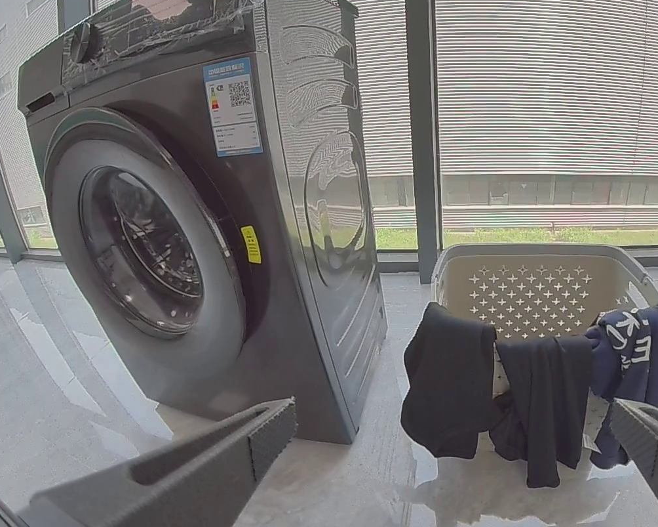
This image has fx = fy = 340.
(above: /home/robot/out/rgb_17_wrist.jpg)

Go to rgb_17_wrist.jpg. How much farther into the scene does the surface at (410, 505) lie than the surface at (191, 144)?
0.113 metres
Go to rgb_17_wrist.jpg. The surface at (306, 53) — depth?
0.449 metres
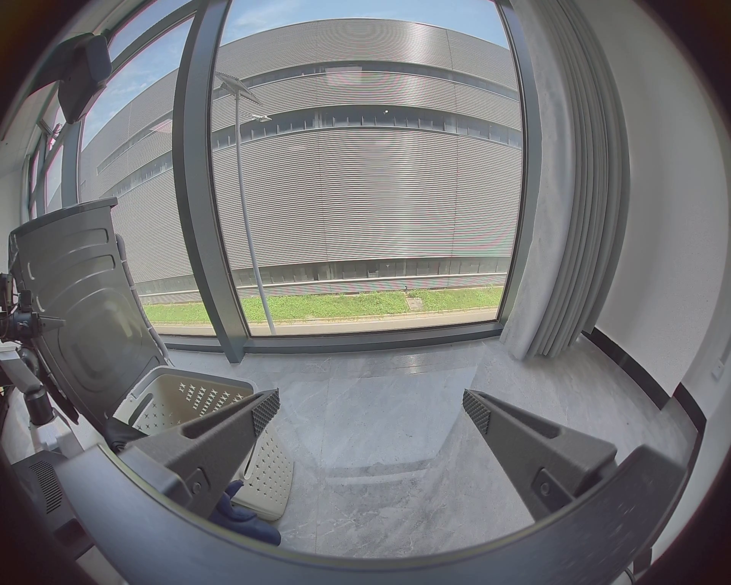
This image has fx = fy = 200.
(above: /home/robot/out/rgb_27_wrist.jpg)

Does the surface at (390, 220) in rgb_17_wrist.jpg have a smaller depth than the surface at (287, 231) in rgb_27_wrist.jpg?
no
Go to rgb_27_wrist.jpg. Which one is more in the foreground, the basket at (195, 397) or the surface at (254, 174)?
the basket at (195, 397)
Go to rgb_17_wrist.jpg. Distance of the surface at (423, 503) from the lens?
0.543 metres
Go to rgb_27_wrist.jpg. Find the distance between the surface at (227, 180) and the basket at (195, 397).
0.819 metres
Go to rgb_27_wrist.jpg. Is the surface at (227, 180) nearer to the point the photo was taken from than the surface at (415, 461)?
no
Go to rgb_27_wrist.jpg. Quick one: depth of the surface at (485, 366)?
0.803 metres
